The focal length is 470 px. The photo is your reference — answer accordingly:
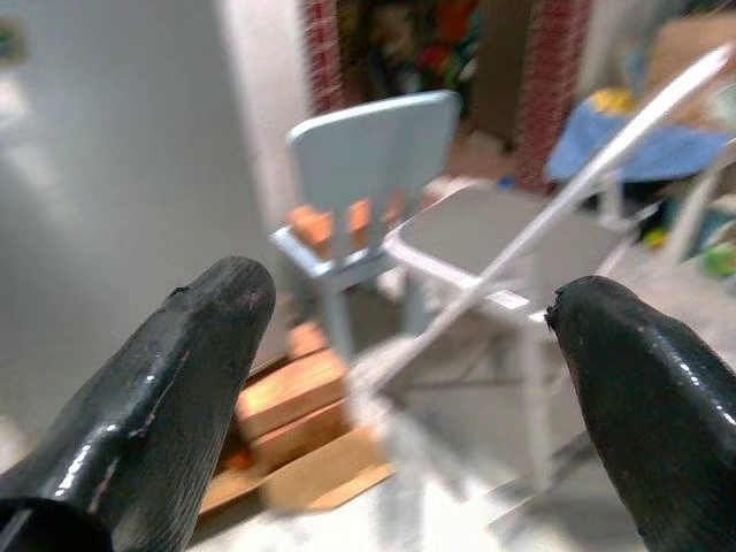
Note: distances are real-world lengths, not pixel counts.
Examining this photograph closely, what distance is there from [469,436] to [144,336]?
3.117ft

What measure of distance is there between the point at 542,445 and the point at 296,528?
45.3 centimetres

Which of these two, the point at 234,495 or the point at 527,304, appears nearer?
the point at 527,304

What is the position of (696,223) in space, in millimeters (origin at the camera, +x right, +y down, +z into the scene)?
(915, -132, 1292)

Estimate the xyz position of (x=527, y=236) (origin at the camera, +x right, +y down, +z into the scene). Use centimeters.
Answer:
(20.9, -4.6, 61.2)

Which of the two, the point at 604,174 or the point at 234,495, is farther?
the point at 234,495

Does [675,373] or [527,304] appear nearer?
[675,373]

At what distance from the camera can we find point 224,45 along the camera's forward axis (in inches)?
23.52

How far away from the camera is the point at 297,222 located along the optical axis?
3.387ft

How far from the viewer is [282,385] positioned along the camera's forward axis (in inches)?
33.33

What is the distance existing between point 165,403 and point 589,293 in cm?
7.7

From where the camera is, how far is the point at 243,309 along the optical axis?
86 millimetres

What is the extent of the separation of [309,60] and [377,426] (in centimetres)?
79.3

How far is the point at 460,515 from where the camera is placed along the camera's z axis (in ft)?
2.678

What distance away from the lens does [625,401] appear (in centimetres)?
7.5

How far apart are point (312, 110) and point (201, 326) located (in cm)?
104.4

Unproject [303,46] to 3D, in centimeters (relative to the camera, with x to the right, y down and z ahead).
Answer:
(-13.5, -46.1, 95.3)

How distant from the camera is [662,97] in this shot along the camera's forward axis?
51.8cm

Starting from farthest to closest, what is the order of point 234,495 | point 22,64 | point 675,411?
point 234,495 > point 22,64 > point 675,411

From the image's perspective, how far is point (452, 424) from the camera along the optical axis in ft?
3.138

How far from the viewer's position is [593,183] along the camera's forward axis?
55.7 centimetres

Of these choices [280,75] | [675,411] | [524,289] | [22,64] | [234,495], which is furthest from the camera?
[280,75]

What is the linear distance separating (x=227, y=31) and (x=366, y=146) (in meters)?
0.312
